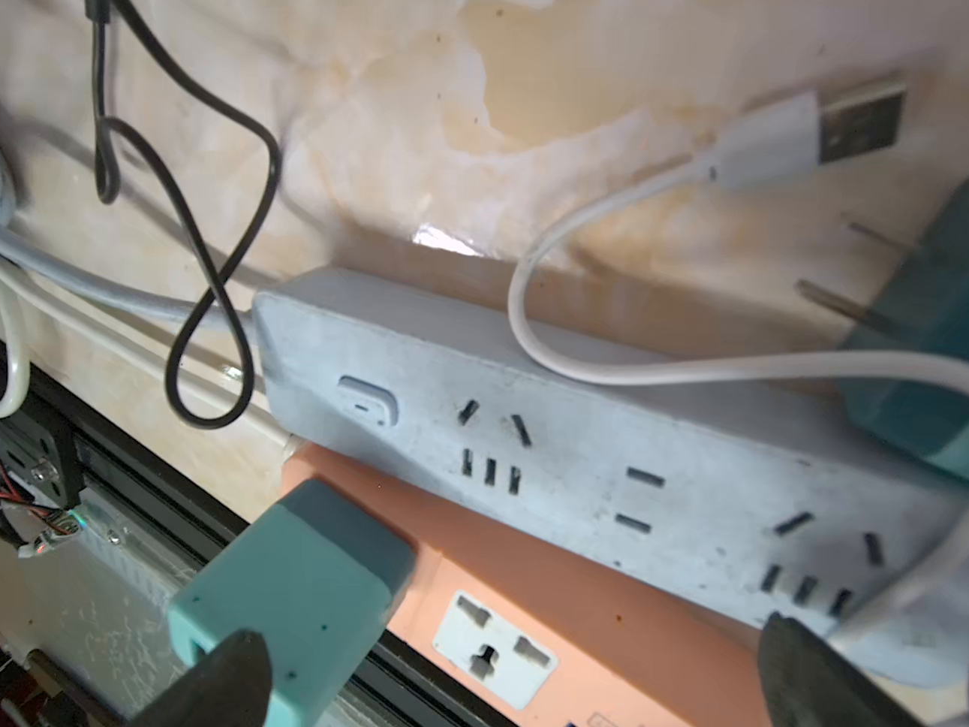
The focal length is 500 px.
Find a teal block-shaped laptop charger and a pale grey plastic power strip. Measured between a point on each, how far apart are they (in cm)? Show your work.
Teal block-shaped laptop charger: at (305, 583), depth ≈ 12.7 cm
Pale grey plastic power strip: at (720, 489), depth ≈ 10.4 cm
Gap across the image ≈ 9.9 cm
Depth gap = 12.7 - 10.4 = 2.3 cm
Total distance = sqrt(gap across the image^2 + depth gap^2) = sqrt(9.9^2 + 2.3^2) = 10.2 cm
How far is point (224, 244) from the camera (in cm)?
17.1
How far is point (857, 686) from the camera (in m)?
0.07
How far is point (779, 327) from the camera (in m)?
0.11
